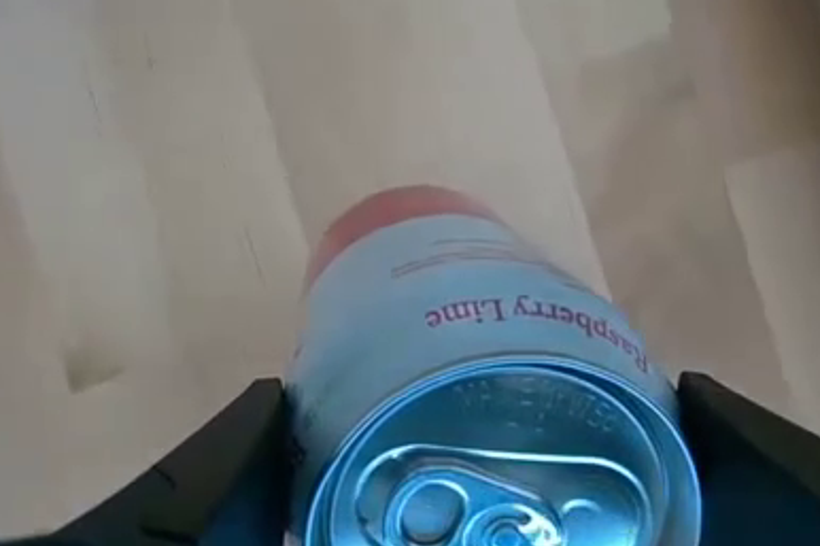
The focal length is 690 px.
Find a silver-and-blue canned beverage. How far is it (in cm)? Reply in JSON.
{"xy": [496, 527], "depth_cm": 9.1}
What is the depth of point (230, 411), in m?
0.10
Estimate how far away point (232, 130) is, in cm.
23.8
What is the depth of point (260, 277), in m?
0.24
